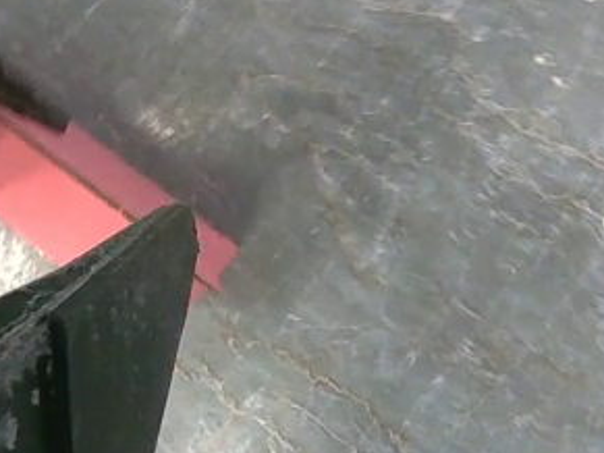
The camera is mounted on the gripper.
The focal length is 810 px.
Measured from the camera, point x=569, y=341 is 285 mm away.
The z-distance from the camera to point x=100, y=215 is 215 mm.
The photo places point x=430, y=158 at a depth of 295 mm.
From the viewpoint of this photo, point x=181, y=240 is 149 mm away.
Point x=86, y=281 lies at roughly 114 mm from the camera.
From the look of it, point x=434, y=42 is 299 mm from the camera.
